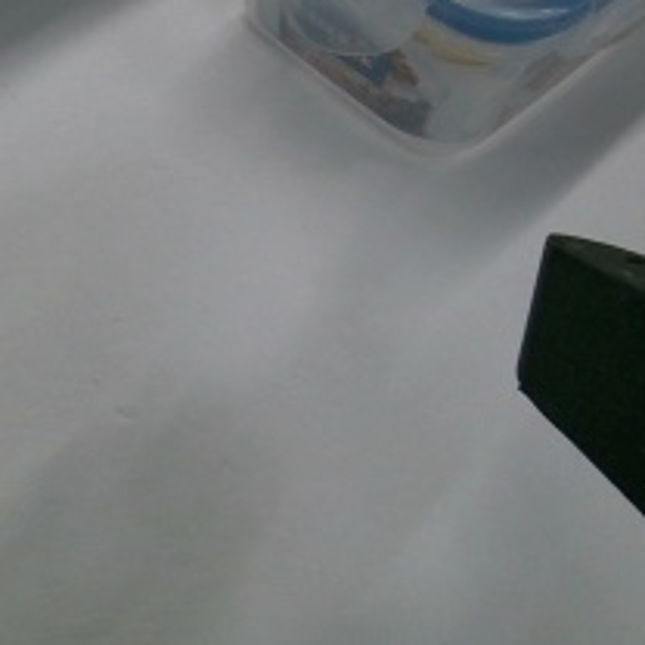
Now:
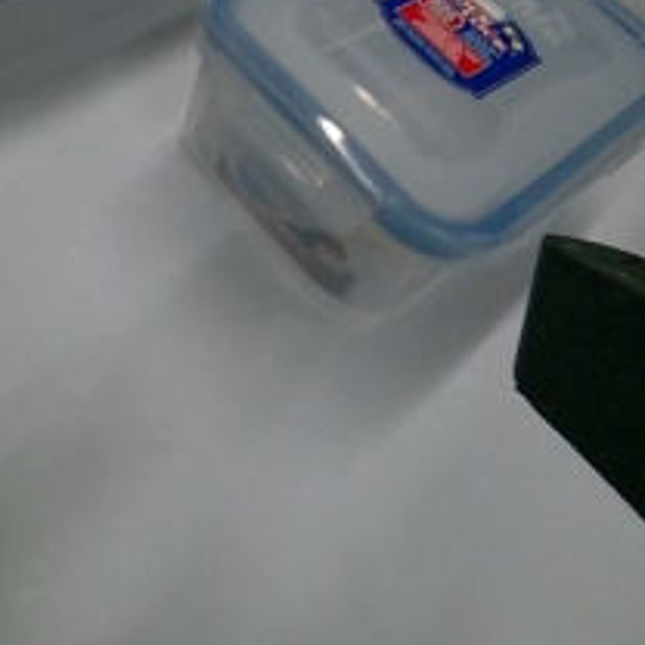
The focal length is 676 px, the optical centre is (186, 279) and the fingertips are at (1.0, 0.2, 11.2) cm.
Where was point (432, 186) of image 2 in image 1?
out of view
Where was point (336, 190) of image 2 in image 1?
out of view
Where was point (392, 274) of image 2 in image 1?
[470, 90]
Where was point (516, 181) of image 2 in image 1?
out of view
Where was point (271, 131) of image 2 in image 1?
out of view
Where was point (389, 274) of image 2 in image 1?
[466, 90]
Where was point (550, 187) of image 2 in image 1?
out of view
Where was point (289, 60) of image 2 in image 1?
out of view
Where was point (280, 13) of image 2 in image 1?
out of view
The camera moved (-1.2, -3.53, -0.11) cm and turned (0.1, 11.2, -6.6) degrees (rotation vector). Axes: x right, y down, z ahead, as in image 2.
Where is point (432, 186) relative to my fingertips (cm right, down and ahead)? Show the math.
In image 1: out of view, so can't triangulate
Depth: about 14.3 cm
Right of the camera = (x - centre x) * depth / focal length = (432 - 186) * 14.3 / 676 = 5.2 cm
Down from the camera = (y - centre y) * depth / focal length = (186 - 279) * 14.3 / 676 = -2.0 cm
From the fingertips = (right, down, depth) - fingertips = (5.2, -2.0, 14.3) - (1.0, 0.2, 11.2) = (4.2, -2.2, 3.1) cm
If I closed now, would that point be between the fingertips? no
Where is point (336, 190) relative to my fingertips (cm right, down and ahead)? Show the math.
In image 1: out of view, so can't triangulate
Depth: about 14.6 cm
Right of the camera = (x - centre x) * depth / focal length = (336 - 186) * 14.6 / 676 = 3.2 cm
Down from the camera = (y - centre y) * depth / focal length = (190 - 279) * 14.6 / 676 = -1.9 cm
From the fingertips = (right, down, depth) - fingertips = (3.2, -1.9, 14.6) - (1.0, 0.2, 11.2) = (2.2, -2.1, 3.4) cm
If I closed now, would that point be between the fingertips? no
